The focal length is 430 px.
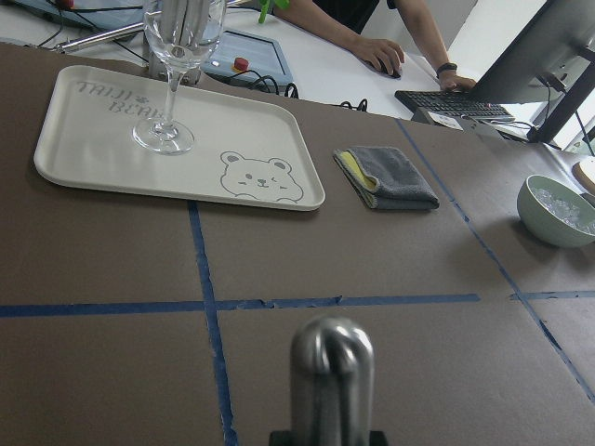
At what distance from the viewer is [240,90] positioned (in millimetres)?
663

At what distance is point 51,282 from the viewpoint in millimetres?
334

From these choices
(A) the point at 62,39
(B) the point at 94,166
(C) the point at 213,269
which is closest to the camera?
(C) the point at 213,269

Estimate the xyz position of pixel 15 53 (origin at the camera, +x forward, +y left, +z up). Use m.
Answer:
(0.528, 0.347, 0.212)

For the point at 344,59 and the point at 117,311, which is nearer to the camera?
the point at 117,311

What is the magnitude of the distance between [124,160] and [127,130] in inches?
2.22

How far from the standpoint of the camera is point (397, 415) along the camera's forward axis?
1.175 ft

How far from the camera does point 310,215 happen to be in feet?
1.660

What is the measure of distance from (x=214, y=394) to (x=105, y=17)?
2.697ft

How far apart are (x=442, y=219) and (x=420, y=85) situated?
0.840m

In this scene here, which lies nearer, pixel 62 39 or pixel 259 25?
pixel 62 39

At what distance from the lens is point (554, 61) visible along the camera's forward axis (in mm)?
955

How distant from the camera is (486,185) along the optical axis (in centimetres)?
72.9

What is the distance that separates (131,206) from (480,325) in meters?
0.386

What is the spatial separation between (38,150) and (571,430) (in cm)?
57.6

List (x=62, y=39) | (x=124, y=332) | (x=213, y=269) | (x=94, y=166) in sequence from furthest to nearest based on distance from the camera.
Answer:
(x=62, y=39)
(x=94, y=166)
(x=213, y=269)
(x=124, y=332)

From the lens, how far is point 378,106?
1078mm

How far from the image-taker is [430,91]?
48.76 inches

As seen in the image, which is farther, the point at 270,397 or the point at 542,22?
the point at 542,22

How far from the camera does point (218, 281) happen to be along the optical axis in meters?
0.391

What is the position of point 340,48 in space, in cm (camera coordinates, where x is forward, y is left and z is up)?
(129.0, -12.8, 52.8)

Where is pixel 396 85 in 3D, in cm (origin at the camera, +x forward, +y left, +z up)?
(123.6, -28.1, 39.9)

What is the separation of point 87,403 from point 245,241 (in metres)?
0.204
